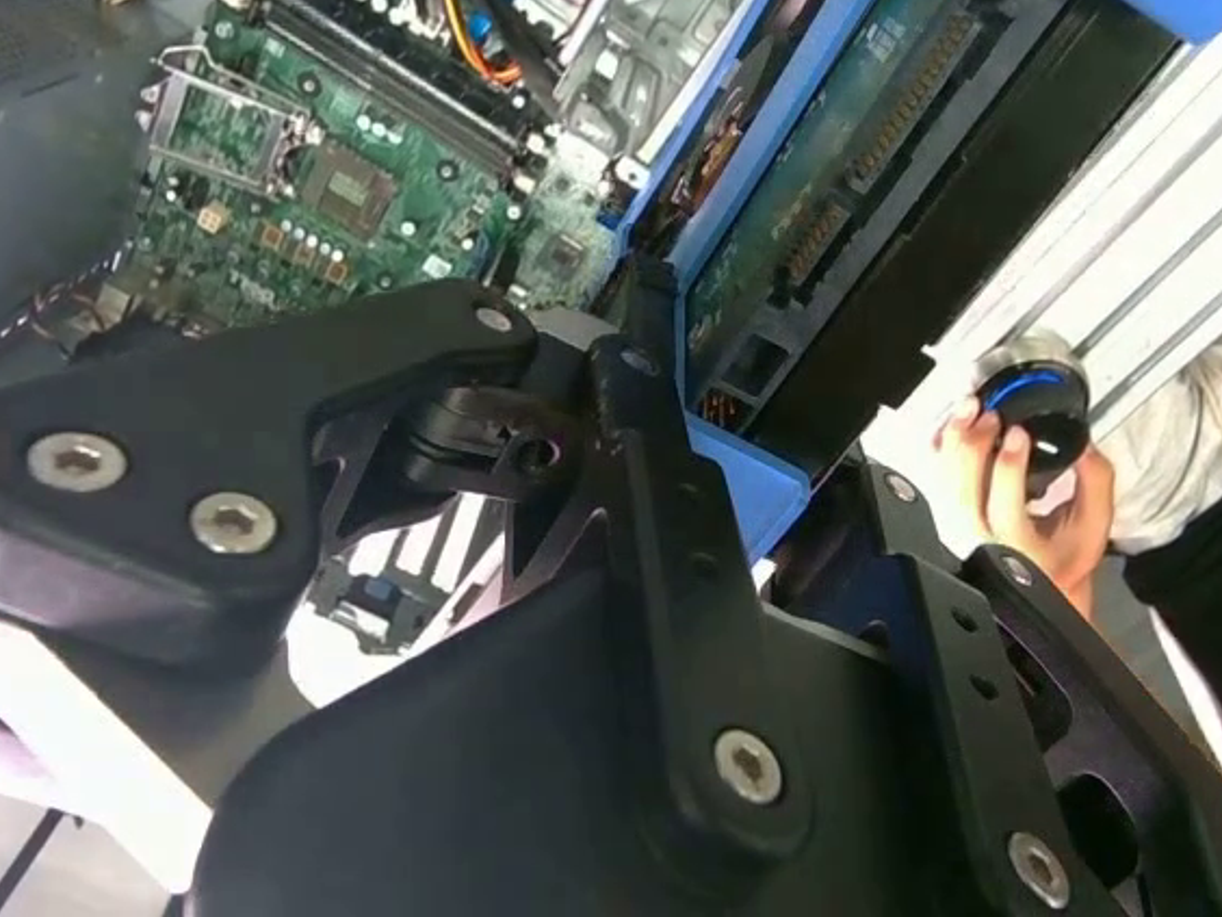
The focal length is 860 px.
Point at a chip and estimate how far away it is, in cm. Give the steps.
Location: (349, 189)
Edge pixels: (312, 168), (384, 212)
Size in the image = √((384 - 312)² + (212 - 168)²) = 84 px
Actual size ≈ 4.1 cm
Depth = focal length × actual size / size in the image = 860 × 4.1 / 84 = 42.0 cm
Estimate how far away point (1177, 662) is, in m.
0.952
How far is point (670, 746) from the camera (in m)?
0.061
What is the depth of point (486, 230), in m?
0.447
